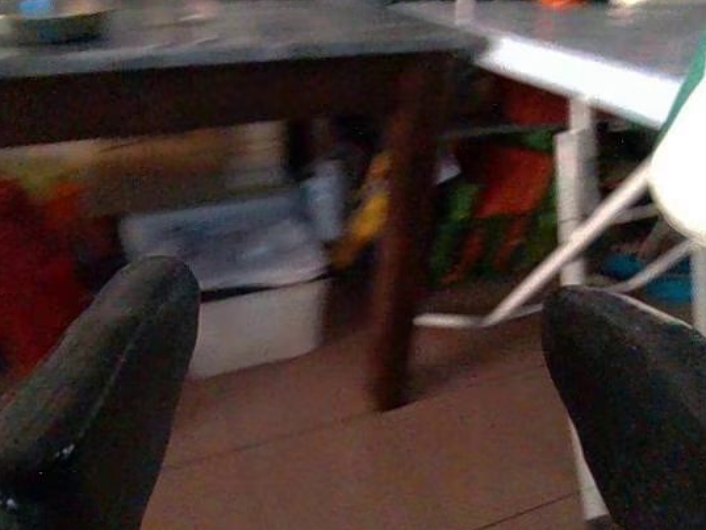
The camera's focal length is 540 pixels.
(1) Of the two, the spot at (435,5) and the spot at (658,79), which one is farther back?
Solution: the spot at (435,5)
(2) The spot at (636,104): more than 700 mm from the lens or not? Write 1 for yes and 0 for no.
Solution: 0
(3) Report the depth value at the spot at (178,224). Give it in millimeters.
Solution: 1101 mm
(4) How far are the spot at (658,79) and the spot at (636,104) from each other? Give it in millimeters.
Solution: 28 mm
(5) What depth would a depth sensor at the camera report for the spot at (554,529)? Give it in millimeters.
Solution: 878 mm
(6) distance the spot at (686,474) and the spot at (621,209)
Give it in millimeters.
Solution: 794 mm
